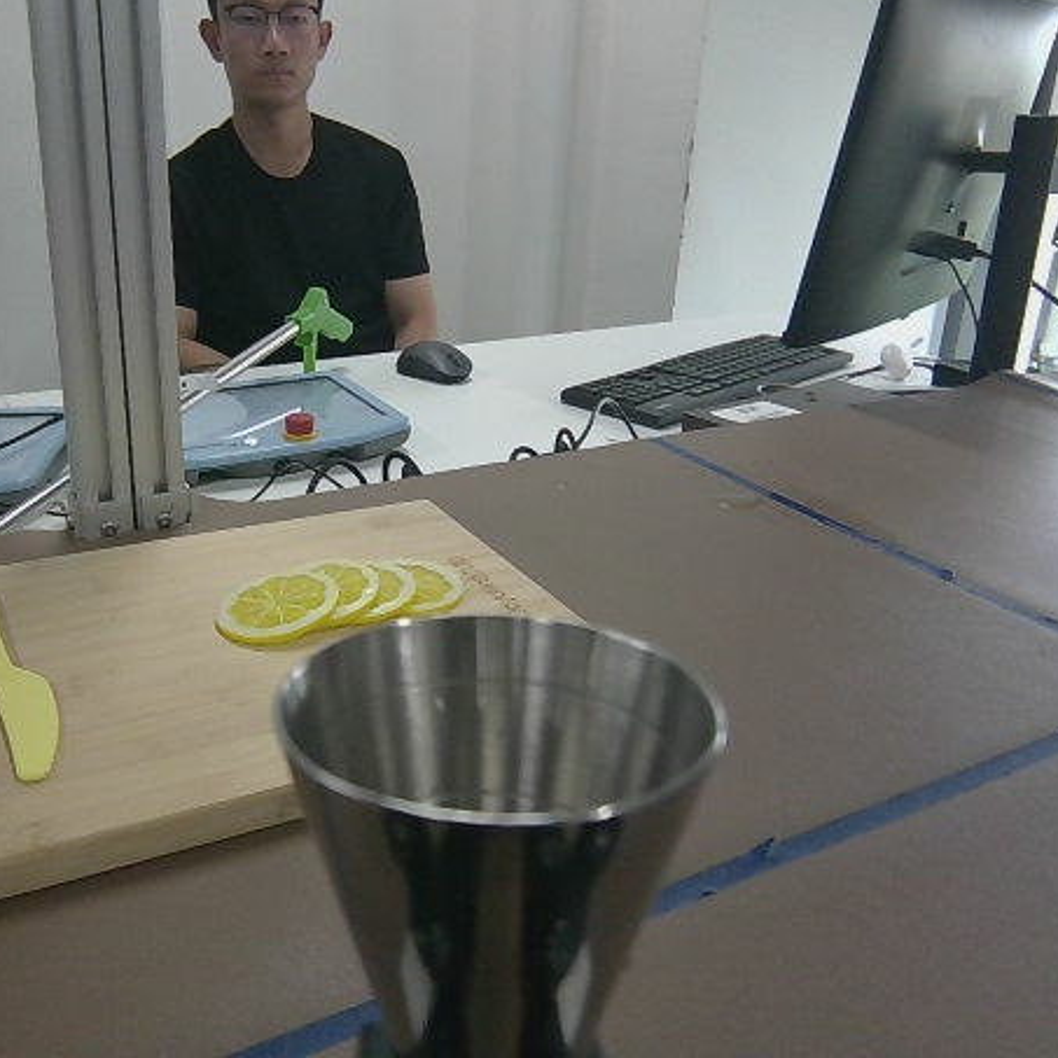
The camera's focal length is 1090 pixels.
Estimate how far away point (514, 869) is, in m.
0.160
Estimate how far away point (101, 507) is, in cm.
62.0
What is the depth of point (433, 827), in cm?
15.9
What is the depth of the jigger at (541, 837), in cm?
17.3
